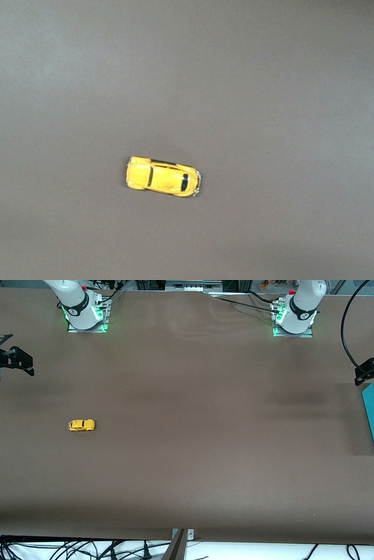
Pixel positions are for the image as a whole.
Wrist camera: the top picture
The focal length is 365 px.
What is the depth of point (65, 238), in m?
0.574
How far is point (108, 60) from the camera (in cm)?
53.1
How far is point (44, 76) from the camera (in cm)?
53.7
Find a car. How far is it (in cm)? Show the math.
Location: (162, 177)
Opposite edges: (125, 171), (201, 183)
Size in pixels = sqrt((201 - 125)**2 + (183 - 171)**2) = 77 px
Physical size ~ 11.1 cm
Distance from the camera = focal length * physical size / size in pixels = 365 * 11.1 / 77 = 52.6 cm
